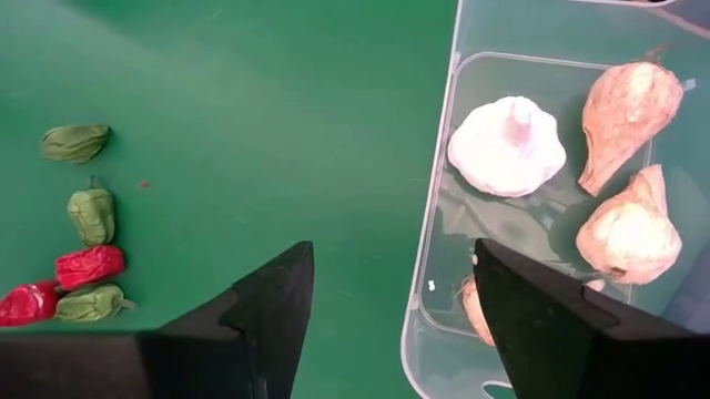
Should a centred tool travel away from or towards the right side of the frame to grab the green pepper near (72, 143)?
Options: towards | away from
away from
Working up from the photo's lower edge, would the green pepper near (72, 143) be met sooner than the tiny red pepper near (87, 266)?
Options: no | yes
no
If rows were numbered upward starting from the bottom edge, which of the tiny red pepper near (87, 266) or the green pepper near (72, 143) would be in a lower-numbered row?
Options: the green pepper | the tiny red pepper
the tiny red pepper
